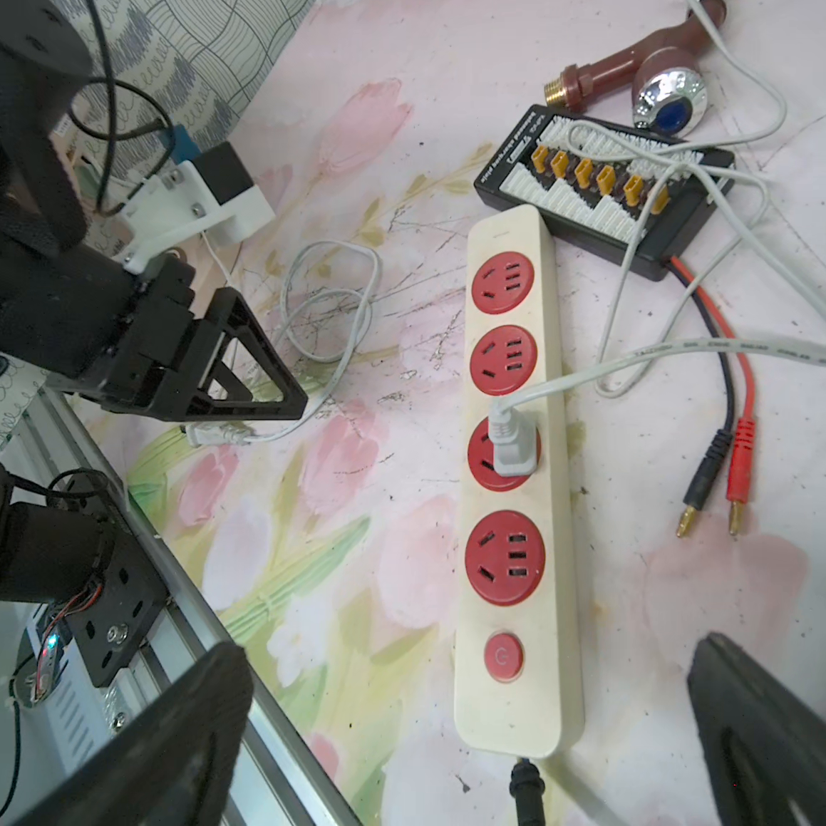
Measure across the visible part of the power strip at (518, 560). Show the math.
Physical size ≈ 24.8 cm
Endpoints: (518, 207), (518, 755)
Size in pixels = 755 - 207 = 548 px
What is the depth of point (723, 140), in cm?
24.4
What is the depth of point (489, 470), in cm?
22.6
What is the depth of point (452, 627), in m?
0.24
